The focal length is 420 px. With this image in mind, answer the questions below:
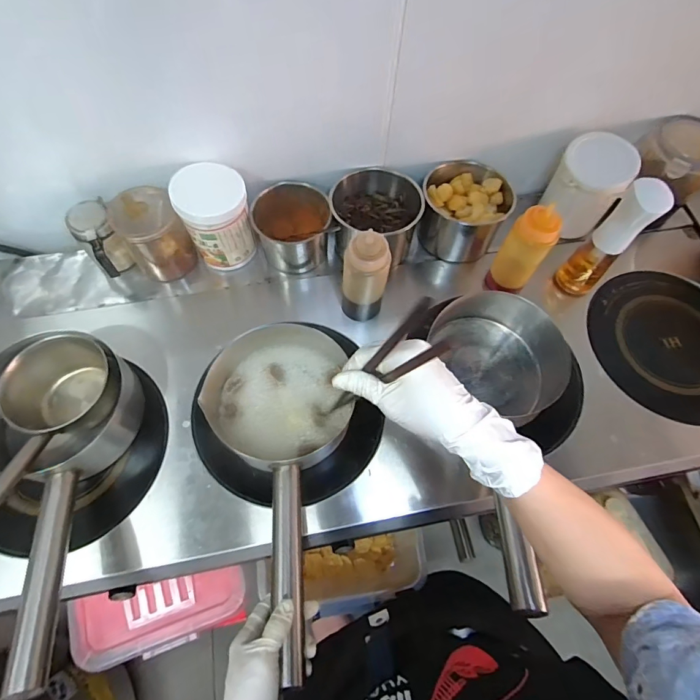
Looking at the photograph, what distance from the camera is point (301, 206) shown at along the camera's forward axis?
2.592 feet

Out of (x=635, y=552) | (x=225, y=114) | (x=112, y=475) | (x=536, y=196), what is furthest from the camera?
(x=225, y=114)

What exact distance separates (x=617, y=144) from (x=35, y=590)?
3.426 ft

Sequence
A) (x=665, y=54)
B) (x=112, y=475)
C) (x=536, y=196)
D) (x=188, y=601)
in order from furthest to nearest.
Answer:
1. (x=665, y=54)
2. (x=536, y=196)
3. (x=188, y=601)
4. (x=112, y=475)

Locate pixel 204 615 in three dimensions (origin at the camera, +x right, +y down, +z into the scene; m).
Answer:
(-0.260, 0.473, 0.750)

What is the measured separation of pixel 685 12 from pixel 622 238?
3.649ft

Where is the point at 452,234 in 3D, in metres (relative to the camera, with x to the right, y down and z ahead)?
(0.193, -0.217, 0.790)

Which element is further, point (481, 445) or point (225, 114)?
point (225, 114)

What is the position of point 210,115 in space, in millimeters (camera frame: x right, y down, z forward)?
(-317, -533, 955)

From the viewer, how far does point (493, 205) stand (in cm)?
77.9

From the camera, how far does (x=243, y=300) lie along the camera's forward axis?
0.849m

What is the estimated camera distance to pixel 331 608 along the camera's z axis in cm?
77.5

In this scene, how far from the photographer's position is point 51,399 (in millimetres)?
645

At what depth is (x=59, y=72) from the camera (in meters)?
0.813

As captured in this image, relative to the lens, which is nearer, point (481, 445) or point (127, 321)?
point (481, 445)

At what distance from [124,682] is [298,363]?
0.987 m

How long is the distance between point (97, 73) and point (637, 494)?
1.732 metres

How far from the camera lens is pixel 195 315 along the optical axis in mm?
880

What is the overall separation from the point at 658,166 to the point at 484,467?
0.811 metres

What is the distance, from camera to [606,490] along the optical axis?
1043 mm

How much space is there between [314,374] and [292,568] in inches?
11.13

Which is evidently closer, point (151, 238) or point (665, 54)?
point (151, 238)

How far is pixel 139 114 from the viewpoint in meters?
0.941
